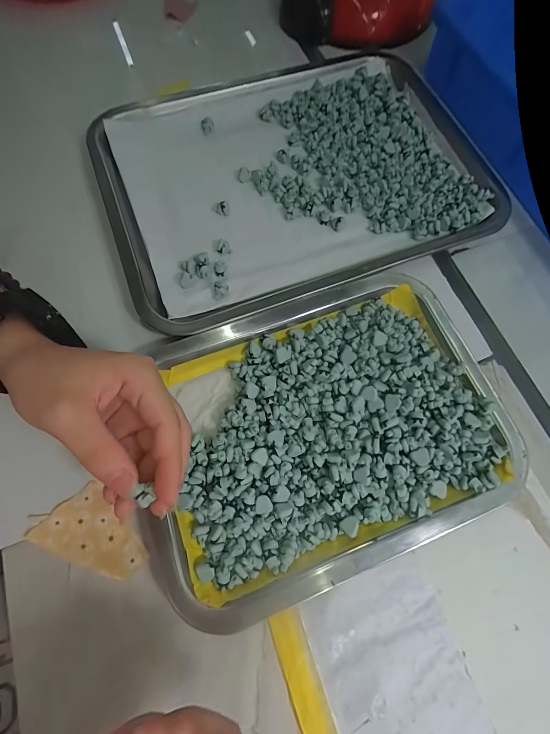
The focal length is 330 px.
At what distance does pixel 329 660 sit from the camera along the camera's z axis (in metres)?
0.21

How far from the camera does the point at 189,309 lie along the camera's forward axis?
0.895 ft

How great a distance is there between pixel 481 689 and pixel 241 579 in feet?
0.53

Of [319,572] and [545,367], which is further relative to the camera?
[545,367]

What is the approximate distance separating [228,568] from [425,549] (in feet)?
0.44

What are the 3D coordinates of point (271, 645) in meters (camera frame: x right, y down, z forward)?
(-0.002, 0.177, 0.211)

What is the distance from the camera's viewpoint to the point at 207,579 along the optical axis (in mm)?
211

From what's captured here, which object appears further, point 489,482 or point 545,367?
point 545,367

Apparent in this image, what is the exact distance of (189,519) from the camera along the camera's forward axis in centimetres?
22.8

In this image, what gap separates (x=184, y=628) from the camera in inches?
8.31

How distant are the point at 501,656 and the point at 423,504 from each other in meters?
0.10

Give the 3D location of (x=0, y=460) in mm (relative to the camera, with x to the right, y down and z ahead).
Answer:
(-309, 105, 373)

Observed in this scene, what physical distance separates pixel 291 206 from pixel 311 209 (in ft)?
0.06

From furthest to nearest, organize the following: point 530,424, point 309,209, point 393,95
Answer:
point 393,95, point 309,209, point 530,424

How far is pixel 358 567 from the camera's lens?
211 mm

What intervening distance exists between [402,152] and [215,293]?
9.80 inches

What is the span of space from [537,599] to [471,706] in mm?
78

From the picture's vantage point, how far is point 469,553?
22.9cm

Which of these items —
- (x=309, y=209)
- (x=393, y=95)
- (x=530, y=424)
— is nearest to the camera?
(x=530, y=424)

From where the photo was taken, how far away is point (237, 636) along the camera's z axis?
0.21 m

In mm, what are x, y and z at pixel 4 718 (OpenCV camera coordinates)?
(-192, 249, 236)

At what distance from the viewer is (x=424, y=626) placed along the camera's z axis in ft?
0.70

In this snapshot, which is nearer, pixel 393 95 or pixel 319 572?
pixel 319 572
